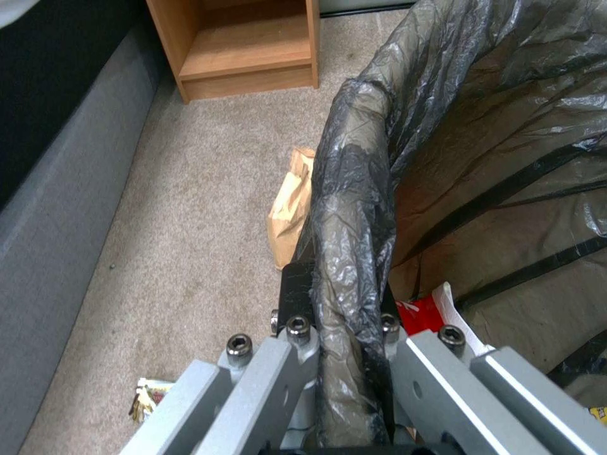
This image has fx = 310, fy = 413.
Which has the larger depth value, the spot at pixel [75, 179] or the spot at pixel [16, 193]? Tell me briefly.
I'd go with the spot at pixel [75, 179].
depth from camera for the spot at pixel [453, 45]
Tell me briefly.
Around 17.0 centimeters.
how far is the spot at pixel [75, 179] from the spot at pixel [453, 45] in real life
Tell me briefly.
That's roughly 65.0 centimeters.
